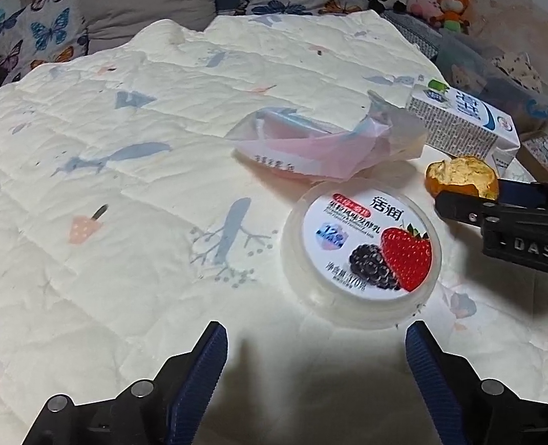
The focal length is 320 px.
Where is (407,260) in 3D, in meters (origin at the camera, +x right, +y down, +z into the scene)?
(0.070, 0.019, 0.155)

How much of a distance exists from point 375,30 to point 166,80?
34.1 cm

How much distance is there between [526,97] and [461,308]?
0.880m

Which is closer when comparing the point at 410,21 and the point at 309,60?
the point at 309,60

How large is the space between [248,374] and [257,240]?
0.075 meters

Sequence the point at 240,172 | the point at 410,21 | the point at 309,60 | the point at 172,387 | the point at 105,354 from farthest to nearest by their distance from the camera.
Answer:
1. the point at 410,21
2. the point at 309,60
3. the point at 240,172
4. the point at 105,354
5. the point at 172,387

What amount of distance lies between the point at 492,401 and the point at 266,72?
34.0 cm

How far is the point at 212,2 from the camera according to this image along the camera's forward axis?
1.139 metres

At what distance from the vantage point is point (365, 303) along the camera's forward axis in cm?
14.1

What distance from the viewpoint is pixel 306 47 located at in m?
0.365

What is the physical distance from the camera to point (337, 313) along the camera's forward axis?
153mm

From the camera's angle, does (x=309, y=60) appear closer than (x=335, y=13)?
Yes

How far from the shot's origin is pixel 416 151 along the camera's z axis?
7.73 inches

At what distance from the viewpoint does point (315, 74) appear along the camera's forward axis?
32.0cm

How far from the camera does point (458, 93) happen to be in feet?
0.794

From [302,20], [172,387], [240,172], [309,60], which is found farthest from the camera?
[302,20]

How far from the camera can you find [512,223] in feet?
0.382

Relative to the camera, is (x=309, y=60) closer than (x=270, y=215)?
No

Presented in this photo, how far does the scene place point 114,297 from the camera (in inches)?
6.04

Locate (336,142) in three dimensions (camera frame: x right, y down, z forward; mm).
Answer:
(29, -38, 145)

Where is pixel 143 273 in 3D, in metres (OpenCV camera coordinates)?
(-0.073, 0.027, 0.164)

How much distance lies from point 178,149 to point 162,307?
0.125 m

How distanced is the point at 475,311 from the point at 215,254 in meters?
0.156
